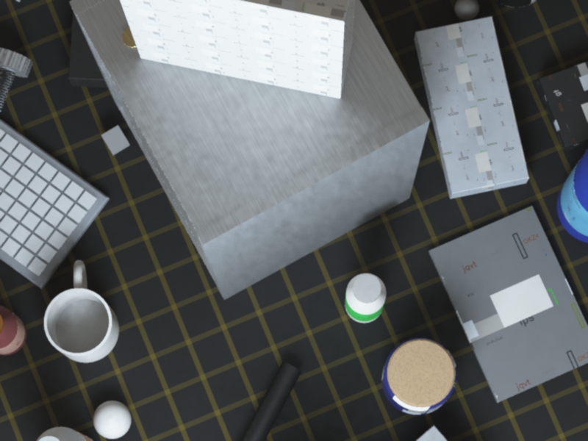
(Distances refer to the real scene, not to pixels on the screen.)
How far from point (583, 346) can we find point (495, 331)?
0.101 m

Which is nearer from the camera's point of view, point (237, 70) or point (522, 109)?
point (237, 70)

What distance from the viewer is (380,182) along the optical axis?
6.970 ft

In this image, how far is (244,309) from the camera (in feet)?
7.652

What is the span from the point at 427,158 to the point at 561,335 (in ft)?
0.840

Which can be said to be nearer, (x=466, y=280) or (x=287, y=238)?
(x=287, y=238)

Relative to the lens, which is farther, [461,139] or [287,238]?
[461,139]

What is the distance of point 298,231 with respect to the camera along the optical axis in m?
2.147

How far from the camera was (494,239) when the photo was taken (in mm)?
2331

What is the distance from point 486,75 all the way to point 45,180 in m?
0.522

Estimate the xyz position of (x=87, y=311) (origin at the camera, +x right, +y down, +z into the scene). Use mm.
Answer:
(-236, 104, 2330)

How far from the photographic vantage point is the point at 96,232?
234.9 centimetres

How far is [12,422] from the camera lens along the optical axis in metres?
2.315

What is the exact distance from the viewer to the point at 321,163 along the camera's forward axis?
6.295ft

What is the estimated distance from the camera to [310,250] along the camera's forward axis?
2.324 metres

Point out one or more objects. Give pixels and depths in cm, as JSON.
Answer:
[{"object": "cube", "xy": [115, 140], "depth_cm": 234.3}, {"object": "book", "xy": [513, 303], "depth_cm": 231.8}]

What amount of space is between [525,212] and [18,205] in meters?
0.584

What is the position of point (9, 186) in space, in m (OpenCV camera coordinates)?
(-0.327, -0.039, 2.341)
